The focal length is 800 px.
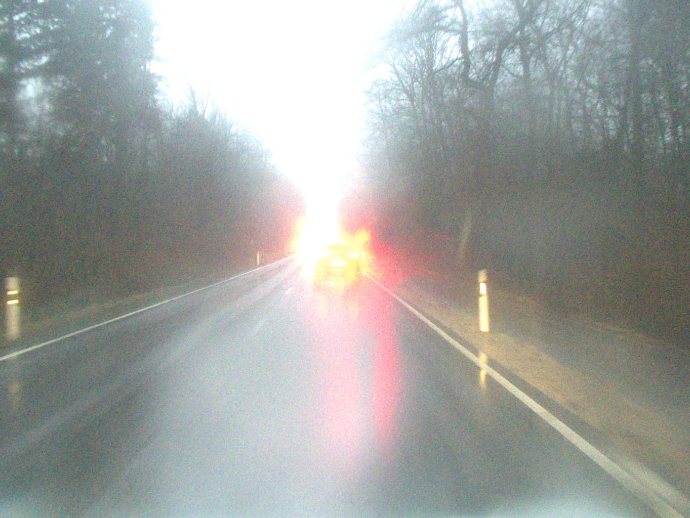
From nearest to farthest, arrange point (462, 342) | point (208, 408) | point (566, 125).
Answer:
point (208, 408) → point (462, 342) → point (566, 125)

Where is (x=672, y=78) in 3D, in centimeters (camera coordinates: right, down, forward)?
(846, -444, 2037)

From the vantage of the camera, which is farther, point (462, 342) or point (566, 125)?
point (566, 125)

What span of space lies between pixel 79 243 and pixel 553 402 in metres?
33.7

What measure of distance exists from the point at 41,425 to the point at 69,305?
83.4 ft

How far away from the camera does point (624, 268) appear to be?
28392 mm

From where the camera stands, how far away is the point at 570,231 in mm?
32601

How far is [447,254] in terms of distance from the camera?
1453cm

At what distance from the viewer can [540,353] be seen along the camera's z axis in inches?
478

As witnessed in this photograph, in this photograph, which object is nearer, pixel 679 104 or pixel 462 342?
pixel 462 342

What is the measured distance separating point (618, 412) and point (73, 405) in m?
5.22

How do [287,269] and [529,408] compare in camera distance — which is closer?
[529,408]

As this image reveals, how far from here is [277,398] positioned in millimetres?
8040

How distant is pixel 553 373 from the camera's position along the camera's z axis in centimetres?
987

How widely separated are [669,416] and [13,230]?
32.7 m

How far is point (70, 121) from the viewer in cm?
3870

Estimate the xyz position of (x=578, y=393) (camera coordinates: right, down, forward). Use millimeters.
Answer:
(2507, 1376, 8555)

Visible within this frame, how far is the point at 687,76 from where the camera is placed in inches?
752

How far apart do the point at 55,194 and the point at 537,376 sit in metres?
30.0

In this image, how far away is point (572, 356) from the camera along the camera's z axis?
1146 centimetres

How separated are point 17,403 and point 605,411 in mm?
10357

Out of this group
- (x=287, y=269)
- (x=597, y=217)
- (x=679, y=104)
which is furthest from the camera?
(x=597, y=217)

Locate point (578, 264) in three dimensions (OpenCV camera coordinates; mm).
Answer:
(8624, 177, 29292)
